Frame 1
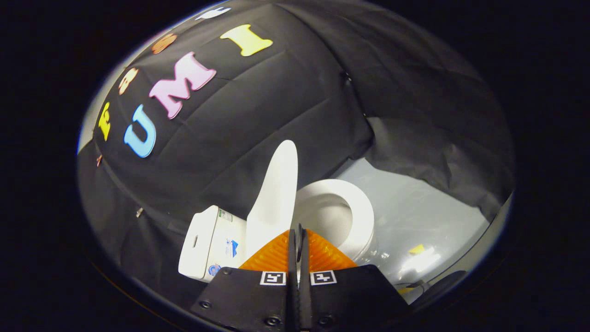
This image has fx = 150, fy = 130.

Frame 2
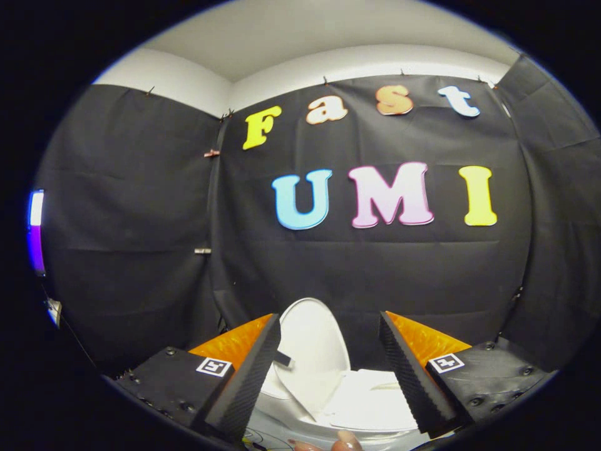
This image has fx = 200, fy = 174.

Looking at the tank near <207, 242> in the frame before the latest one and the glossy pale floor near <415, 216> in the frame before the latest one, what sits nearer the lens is the tank.
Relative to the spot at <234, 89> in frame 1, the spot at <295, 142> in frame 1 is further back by 23.6cm.
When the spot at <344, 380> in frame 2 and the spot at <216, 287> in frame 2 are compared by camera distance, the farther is the spot at <216, 287> in frame 2.
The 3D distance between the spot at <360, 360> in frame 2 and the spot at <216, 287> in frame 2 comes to 98.1cm.
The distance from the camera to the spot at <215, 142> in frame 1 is 64.5cm.
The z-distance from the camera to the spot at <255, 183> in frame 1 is 85.1cm.
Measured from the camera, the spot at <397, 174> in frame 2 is 79.9cm away.
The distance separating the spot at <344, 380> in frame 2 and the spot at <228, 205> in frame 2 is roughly 118.5cm.
